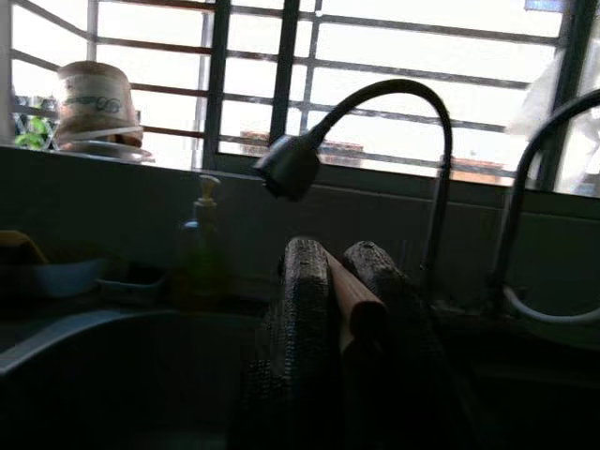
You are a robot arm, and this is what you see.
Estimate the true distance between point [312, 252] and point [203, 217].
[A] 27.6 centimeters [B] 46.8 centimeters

B

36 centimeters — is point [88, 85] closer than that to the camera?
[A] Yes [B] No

B

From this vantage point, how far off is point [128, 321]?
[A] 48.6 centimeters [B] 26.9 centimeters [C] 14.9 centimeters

A

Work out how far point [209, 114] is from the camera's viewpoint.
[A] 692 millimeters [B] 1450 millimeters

A

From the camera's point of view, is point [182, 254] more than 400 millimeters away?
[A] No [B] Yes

B

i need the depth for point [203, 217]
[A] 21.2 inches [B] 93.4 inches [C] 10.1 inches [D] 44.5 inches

A

